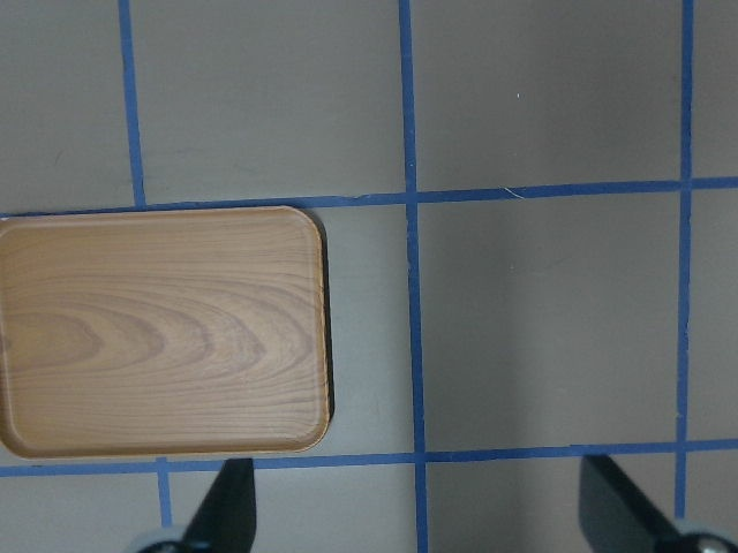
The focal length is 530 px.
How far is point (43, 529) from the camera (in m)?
0.51
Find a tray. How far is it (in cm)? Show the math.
Pixel: (163, 333)
Edge pixels: (157, 212), (165, 453)
Apparent span = √((165 - 157)² + (453 - 212)²) = 241 px
Actual span ≈ 22.5 cm
Distance = focal length × actual span / apparent span = 530 × 22.5 / 241 = 49.5 cm
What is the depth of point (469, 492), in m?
0.50
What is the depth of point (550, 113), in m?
0.47
